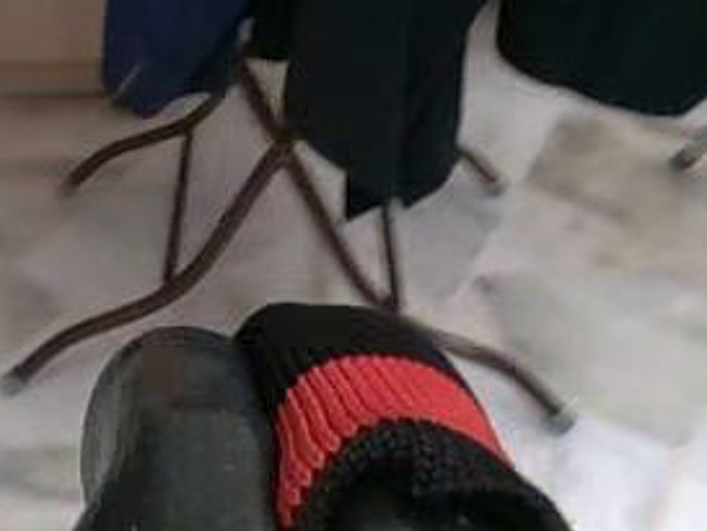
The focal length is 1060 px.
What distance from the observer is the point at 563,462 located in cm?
111.6

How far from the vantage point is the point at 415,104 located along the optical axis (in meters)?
0.639

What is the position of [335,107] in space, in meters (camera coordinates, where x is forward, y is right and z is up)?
(0.607, -0.012, 0.089)

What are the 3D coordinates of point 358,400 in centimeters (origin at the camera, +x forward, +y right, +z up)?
(7.1, 0.0, -0.9)

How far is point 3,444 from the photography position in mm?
1045

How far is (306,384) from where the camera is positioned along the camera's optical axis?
7.4 centimetres

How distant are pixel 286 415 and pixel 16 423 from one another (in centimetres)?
106.9

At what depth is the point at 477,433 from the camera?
7.1 centimetres

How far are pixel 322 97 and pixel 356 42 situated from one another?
0.037 m

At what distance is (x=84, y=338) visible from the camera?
1063 millimetres

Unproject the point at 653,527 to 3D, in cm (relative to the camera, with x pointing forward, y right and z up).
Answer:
(105.8, 28.6, -25.4)

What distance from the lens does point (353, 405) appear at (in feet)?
0.232

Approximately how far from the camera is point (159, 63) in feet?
1.953

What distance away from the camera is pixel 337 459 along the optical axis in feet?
0.216
